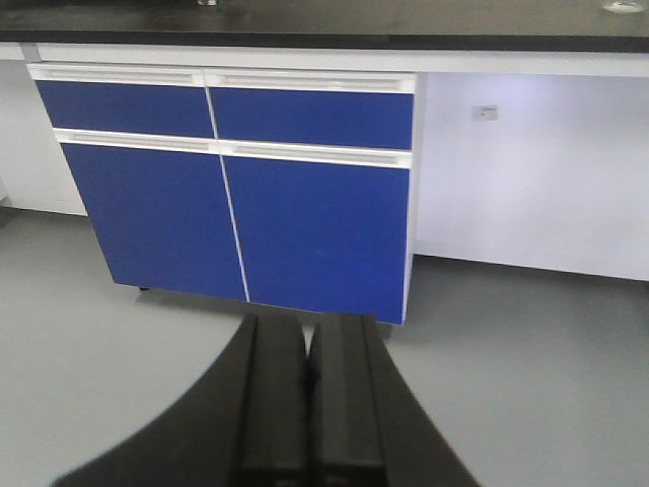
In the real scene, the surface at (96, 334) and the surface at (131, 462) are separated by 1509 millimetres, point to point.
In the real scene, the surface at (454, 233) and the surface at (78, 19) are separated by 1009 millimetres, point to point.
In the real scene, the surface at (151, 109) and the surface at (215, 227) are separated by 271 millimetres, point to point.
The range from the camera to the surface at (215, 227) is 1030 millimetres.
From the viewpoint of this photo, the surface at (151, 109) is 1017 millimetres away.
